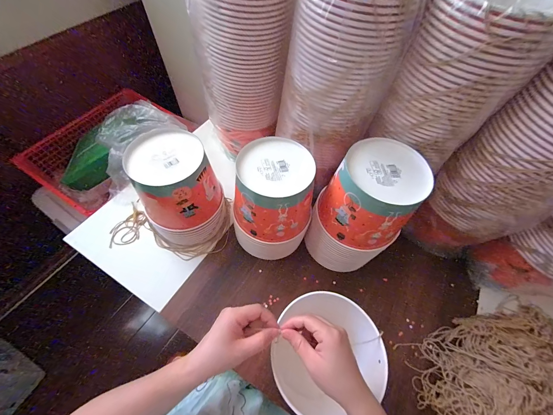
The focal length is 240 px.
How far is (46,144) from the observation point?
79.8 centimetres

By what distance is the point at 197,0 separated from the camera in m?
0.38

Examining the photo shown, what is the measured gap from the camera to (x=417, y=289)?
1.743ft

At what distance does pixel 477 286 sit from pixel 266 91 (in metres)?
0.63

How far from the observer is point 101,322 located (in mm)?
586

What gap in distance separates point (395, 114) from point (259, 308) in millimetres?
353

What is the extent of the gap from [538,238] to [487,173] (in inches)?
6.52

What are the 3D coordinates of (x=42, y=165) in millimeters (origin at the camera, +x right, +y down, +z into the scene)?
(-811, -147, 831)

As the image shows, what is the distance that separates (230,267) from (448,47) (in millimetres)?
503

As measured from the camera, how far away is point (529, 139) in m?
0.31

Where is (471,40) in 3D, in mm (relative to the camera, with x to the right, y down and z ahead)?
(217, -186, 267)

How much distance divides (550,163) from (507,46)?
6.54 inches

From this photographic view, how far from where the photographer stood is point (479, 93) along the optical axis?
11.93 inches

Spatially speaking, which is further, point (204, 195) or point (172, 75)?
point (172, 75)

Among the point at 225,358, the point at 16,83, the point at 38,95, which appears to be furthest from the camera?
the point at 38,95

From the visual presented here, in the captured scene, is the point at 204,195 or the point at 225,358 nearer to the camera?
the point at 225,358

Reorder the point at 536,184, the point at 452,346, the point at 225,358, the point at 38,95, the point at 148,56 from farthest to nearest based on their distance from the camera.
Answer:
1. the point at 148,56
2. the point at 38,95
3. the point at 452,346
4. the point at 536,184
5. the point at 225,358

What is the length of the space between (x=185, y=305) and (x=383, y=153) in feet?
1.51

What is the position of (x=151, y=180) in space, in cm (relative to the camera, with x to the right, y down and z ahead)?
(-19.6, -4.3, 37.6)

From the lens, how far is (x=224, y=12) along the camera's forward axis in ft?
1.22

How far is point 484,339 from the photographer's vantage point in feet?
1.49

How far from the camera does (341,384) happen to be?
266 millimetres

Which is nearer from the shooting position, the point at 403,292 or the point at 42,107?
the point at 403,292
